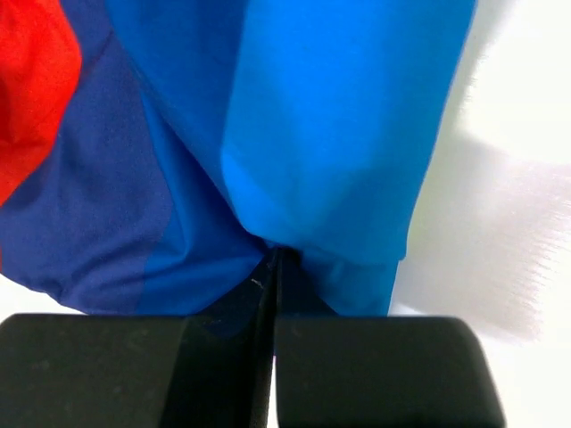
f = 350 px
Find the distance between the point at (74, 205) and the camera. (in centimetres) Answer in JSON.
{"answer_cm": 15.8}
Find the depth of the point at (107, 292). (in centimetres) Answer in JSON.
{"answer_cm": 15.2}
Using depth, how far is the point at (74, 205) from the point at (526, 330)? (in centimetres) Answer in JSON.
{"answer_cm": 18.7}
